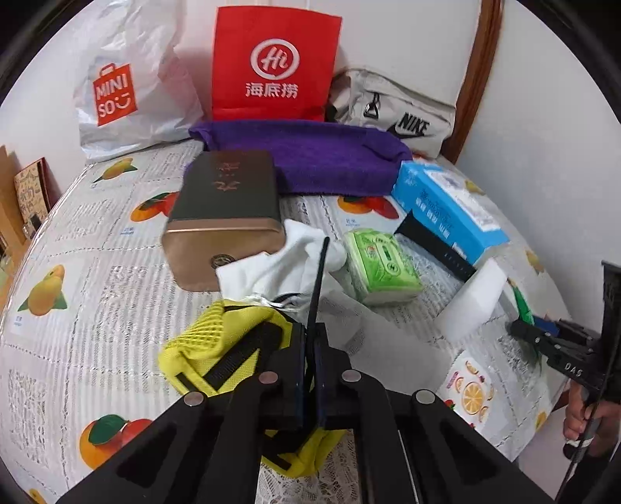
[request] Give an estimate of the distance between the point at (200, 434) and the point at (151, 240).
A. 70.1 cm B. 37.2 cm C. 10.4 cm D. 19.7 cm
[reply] D
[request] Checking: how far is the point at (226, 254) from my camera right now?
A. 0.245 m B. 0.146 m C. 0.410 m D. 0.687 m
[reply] B
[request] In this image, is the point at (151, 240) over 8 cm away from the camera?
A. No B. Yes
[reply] B
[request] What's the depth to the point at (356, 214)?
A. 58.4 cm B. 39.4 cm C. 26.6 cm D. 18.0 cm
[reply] C
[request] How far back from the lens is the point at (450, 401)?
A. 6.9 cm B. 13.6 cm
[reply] B
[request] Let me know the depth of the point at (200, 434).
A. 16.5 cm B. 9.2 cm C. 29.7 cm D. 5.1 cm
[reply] D
